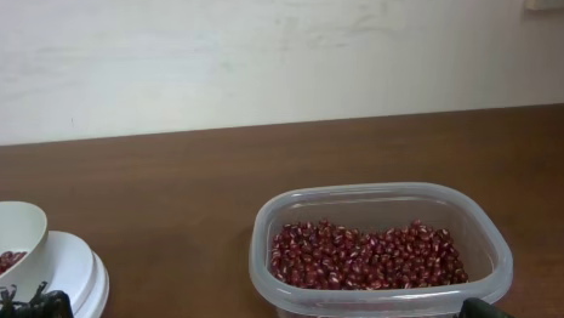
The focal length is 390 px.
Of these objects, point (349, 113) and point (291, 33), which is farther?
point (349, 113)

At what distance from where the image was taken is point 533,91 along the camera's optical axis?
60.6 centimetres

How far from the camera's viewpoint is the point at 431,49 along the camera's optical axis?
22.66 inches

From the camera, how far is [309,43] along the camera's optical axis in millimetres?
570

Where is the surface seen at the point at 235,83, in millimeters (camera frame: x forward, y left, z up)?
(597, 70, 114)

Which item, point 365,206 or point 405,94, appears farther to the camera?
point 405,94

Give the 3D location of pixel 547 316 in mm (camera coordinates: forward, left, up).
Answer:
(283, -190, -113)

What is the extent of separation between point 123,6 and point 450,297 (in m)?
0.54

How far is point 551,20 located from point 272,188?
456 mm

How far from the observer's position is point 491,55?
22.84 inches

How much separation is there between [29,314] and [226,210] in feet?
1.16

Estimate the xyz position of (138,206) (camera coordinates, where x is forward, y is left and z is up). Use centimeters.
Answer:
(44.8, 16.6, -5.6)

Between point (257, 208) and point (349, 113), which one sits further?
point (349, 113)

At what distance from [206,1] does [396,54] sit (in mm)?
278

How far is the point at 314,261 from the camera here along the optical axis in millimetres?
277

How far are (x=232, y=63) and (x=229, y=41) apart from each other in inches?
1.24

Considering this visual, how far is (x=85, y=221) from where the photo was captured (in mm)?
429

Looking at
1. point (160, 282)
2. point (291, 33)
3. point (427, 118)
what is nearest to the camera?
point (160, 282)

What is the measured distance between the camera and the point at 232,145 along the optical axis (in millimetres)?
574

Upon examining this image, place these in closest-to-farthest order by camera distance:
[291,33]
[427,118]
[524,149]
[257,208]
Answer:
[257,208] → [524,149] → [291,33] → [427,118]

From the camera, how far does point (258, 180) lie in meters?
0.48

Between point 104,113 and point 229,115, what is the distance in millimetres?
200

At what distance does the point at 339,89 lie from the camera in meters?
0.60
